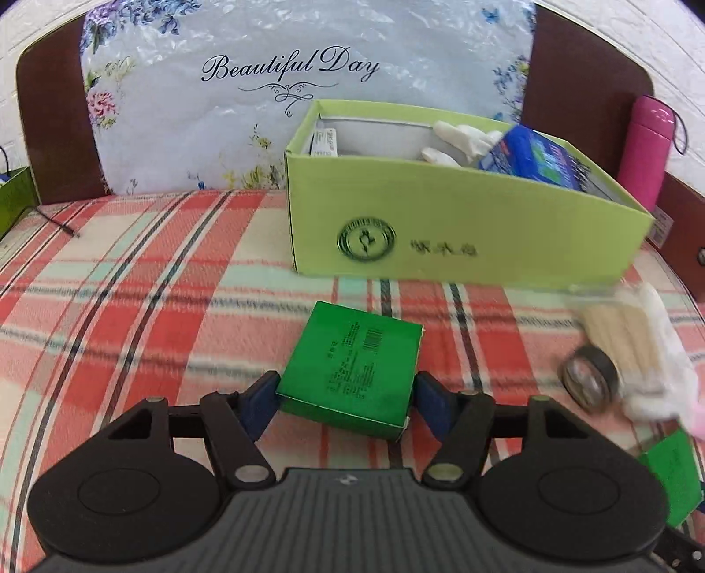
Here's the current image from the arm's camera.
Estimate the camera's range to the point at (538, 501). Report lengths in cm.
Around 4.6 cm
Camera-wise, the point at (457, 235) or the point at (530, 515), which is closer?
The point at (530, 515)
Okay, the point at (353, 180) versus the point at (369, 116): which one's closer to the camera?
The point at (353, 180)
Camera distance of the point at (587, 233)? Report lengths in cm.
Around 18.4 cm
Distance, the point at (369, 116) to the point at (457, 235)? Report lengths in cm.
Around 16.6 cm
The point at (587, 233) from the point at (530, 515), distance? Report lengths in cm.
Around 21.4 cm
